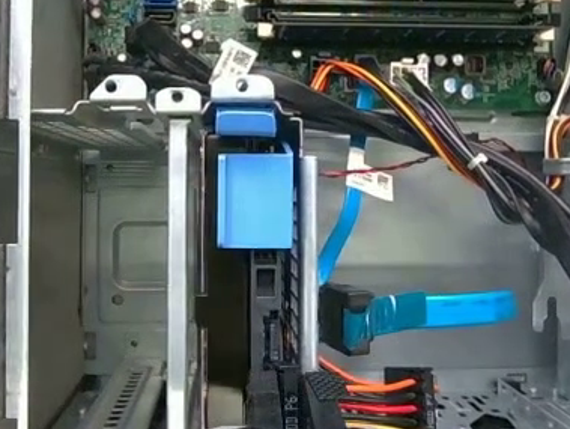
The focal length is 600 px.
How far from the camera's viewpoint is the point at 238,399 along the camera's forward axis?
17.1 cm

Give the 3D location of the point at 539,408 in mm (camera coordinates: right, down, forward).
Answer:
(124, 94, 304)

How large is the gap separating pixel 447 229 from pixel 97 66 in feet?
0.662

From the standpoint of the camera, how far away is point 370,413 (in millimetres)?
175

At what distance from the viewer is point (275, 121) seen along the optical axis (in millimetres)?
164

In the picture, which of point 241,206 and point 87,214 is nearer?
point 241,206

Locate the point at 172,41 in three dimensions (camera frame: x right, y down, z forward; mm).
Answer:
(-46, -71, 239)

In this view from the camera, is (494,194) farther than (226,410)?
Yes

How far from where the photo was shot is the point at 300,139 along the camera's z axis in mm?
173

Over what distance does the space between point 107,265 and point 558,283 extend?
21.9 cm

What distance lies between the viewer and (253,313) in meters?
0.170

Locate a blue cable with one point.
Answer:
[423, 313]

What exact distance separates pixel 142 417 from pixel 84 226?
0.371ft

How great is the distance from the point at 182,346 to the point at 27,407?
0.139 feet

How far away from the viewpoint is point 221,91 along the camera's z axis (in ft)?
0.528

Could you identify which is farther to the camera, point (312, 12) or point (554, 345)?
point (554, 345)

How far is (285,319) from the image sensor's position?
0.578ft

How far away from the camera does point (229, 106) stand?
0.165m
